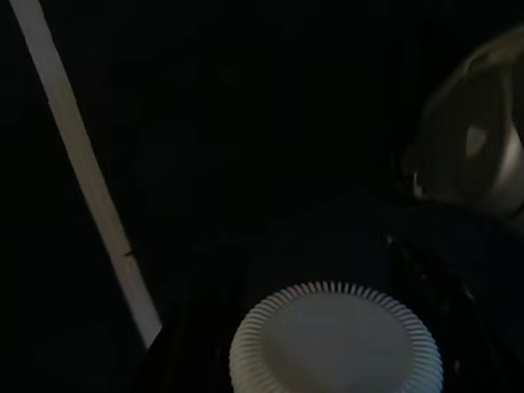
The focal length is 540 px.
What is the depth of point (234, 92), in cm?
59.1
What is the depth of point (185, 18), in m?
0.57
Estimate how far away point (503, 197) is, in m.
0.25
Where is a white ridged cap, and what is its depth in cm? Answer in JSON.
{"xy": [337, 368], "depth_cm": 6.8}
